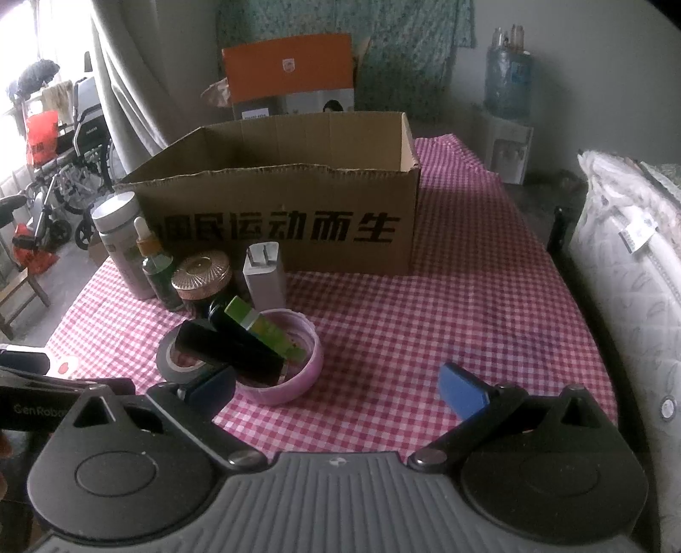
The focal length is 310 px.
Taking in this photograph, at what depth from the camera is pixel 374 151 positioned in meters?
0.402

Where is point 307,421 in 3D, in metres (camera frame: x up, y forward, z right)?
(-0.084, 0.191, -0.020)

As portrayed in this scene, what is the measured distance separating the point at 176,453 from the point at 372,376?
0.175 metres

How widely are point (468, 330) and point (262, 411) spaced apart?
6.59 inches

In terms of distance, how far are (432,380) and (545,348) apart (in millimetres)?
105

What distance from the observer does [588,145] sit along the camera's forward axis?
4.350 ft

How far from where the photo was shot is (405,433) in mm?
183

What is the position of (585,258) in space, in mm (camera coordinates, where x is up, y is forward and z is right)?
(68, 524, 526)

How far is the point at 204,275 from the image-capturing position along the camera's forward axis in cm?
24.4

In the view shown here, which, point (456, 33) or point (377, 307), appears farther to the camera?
point (456, 33)

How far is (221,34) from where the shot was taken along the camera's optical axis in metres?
1.182

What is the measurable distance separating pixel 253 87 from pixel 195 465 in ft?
3.626

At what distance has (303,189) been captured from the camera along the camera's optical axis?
240 mm

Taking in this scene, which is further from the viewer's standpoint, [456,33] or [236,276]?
[456,33]

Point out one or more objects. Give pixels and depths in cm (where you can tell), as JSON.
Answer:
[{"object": "water dispenser", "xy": [508, 115]}, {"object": "pink lid", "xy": [294, 382], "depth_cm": 19.0}, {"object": "orange box", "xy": [289, 72], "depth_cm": 84.2}]

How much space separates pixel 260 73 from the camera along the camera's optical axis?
83.3 cm

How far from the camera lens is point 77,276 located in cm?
108.2

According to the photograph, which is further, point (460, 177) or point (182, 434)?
point (460, 177)
